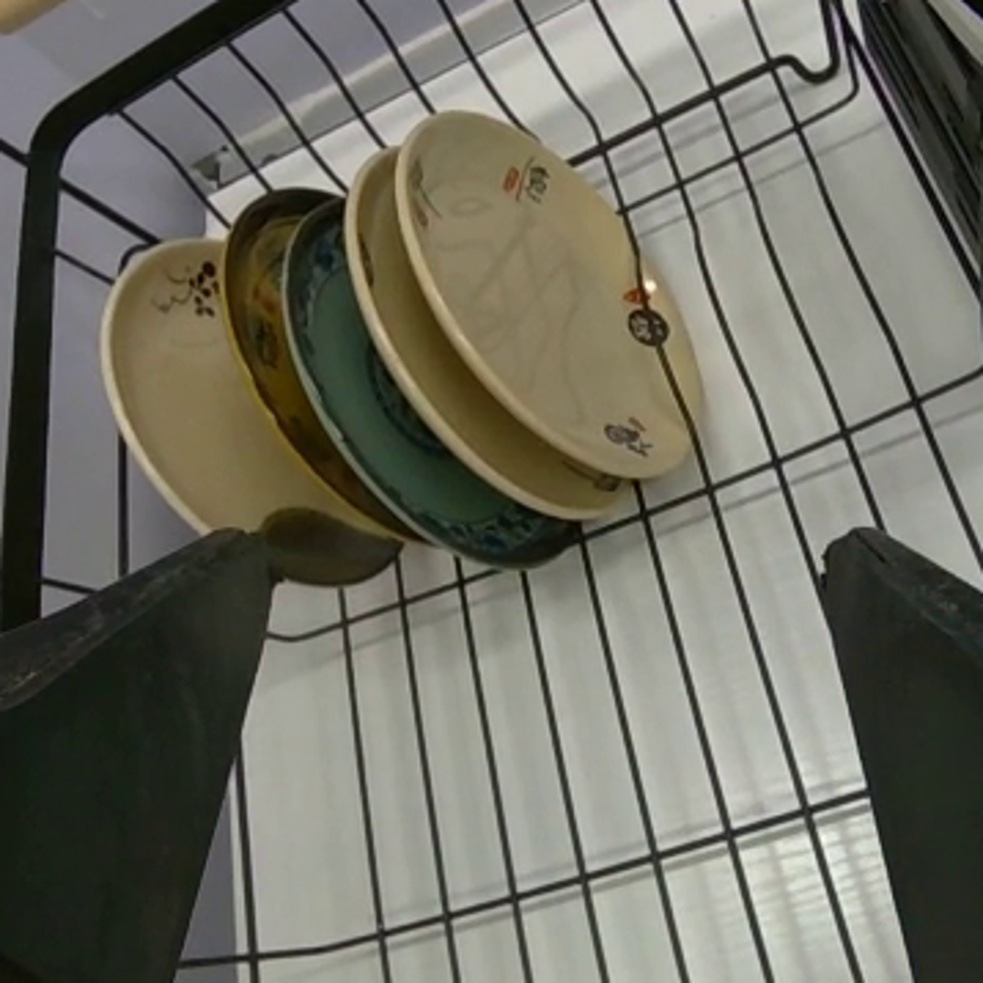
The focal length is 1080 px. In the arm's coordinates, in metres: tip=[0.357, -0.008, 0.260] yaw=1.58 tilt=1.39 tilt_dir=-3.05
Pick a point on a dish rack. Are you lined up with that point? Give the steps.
Dish rack: pixel (553, 819)
Spot straight below the gripper: (887, 790)
Gap right in the image: about -0.119 m
Gap up in the image: about -0.001 m
Image right, in the arm's axes = (cos(yaw), sin(yaw)) = (cos(1.58), sin(1.58)) = (-0.009, 1.000)
Image up, in the arm's axes = (-sin(yaw), cos(yaw)) = (-1.000, -0.009)
Move = gap right * image right + gap up * image up = -0.119 * (-0.009, 1.000) + (-0.001) * (-1.000, -0.009) = (0.002, -0.119) m
Target = tip + move = (0.357, -0.008) + (0.002, -0.119) = (0.359, -0.127) m
Distance to move = sqrt(0.002^2 + (-0.119)^2) = 0.119 m
Lined up (within 0.02 m)? 0.119 >= 0.02, so no
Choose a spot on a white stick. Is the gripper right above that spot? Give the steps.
White stick: pixel (973, 31)
Spot straight below the gripper: (887, 790)
Gap right in the image: about 0.072 m
Gap up in the image: about 0.132 m
Image right, in the arm's axes = (cos(yaw), sin(yaw)) = (cos(1.58), sin(1.58)) = (-0.009, 1.000)
Image up, in the arm's axes = (-sin(yaw), cos(yaw)) = (-1.000, -0.009)
Move = gap right * image right + gap up * image up = 0.072 * (-0.009, 1.000) + 0.132 * (-1.000, -0.009) = (-0.133, 0.071) m
Target = tip + move = (0.357, -0.008) + (-0.133, 0.071) = (0.224, 0.063) m
Distance to move = sqrt((-0.133)^2 + 0.071^2) = 0.151 m
Lined up (within 0.02 m)? 0.151 >= 0.02, so no
